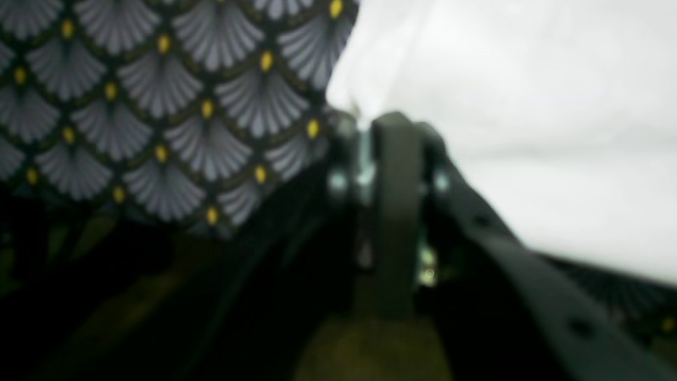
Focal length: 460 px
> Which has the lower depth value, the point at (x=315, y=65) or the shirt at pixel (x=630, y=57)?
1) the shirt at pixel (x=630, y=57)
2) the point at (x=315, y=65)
1
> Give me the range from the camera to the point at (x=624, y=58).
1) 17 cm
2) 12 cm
2
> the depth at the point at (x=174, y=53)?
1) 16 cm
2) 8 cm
1
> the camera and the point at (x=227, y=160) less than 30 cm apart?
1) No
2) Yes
2
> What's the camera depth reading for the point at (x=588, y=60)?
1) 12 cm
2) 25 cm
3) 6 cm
1
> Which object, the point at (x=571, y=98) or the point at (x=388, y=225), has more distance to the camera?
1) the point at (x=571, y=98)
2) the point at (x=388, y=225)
1
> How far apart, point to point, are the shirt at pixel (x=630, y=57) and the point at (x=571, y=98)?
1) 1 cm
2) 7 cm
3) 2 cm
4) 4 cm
3
